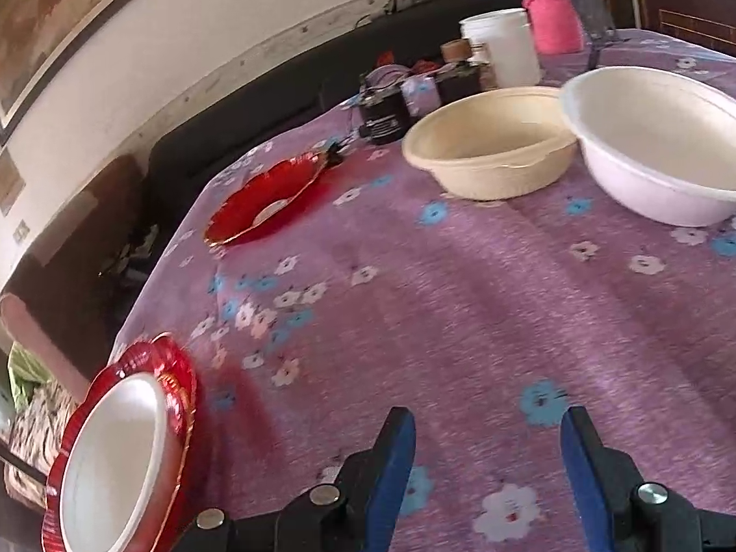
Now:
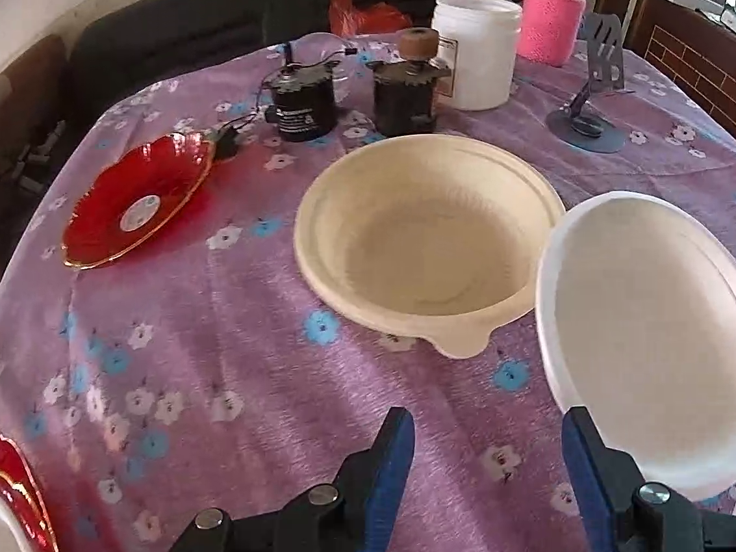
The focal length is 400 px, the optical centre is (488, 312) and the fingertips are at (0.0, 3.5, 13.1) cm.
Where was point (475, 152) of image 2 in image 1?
[518, 94]
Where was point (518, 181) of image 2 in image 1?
[551, 100]
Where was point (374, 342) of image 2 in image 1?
[473, 206]
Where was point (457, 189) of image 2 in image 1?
[515, 124]
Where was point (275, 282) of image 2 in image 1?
[393, 205]
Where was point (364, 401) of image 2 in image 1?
[472, 240]
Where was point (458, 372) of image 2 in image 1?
[539, 212]
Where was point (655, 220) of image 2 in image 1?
[644, 79]
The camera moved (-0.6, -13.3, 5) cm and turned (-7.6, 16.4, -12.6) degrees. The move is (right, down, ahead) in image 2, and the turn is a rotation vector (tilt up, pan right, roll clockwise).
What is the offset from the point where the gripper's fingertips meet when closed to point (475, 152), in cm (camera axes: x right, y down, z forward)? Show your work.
Same point in image 1: (518, 94)
Lens distortion: too large to triangulate
Estimated depth ≈ 24.1 cm
Right of the camera ≈ -0.8 cm
Down from the camera ≈ -10.2 cm
From the fingertips = (right, down, depth) - fingertips = (-0.8, -10.2, 24.1) - (0.0, 3.5, 13.1) = (-0.8, -13.7, 11.0) cm
Between the fingers? no
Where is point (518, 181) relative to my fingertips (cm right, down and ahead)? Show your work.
Same point in image 1: (551, 100)
Lens distortion: too large to triangulate
Estimated depth ≈ 23.6 cm
Right of the camera ≈ 1.8 cm
Down from the camera ≈ -8.0 cm
From the fingertips = (right, down, depth) - fingertips = (1.8, -8.0, 23.6) - (0.0, 3.5, 13.1) = (1.8, -11.5, 10.5) cm
Between the fingers? no
